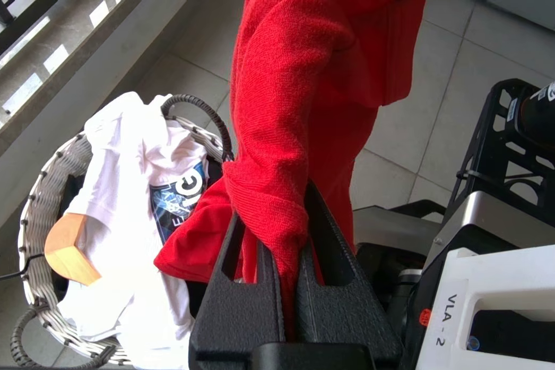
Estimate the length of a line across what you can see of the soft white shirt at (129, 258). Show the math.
True size ≈ 37.1 cm
Endpoints: (122, 346), (144, 104)
Apparent size = √((144 - 122)² + (346 - 104)²) = 243 px
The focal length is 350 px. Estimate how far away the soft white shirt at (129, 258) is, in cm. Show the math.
Distance from the camera = focal length × true size / apparent size = 350 × 37.1 / 243 = 53.4 cm
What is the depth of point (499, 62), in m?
1.220
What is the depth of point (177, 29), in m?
1.051
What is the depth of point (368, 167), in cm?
100.8
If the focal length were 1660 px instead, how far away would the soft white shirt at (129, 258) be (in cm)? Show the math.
Distance from the camera = focal length × true size / apparent size = 1660 × 37.1 / 243 = 253.4 cm
